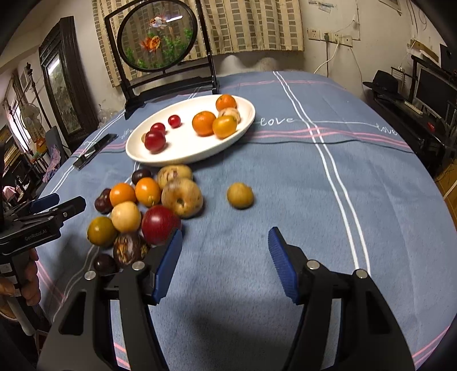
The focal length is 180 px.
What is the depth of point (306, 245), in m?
0.14
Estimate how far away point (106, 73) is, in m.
1.02
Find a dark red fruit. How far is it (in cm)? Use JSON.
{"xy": [154, 142], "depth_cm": 27.8}
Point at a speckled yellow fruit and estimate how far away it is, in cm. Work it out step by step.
Position in the image: (240, 196)
Edge pixels: (226, 195), (254, 195)
Size in pixels = 254 - 226 = 28 px
True size ≈ 2.8 cm
Depth = focal length × true size / size in pixels = 180 × 2.8 / 28 = 18.0 cm
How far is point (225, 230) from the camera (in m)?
0.17
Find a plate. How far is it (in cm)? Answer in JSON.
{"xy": [186, 147], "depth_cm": 29.2}
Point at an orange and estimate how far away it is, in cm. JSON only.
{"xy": [202, 121], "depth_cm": 28.4}
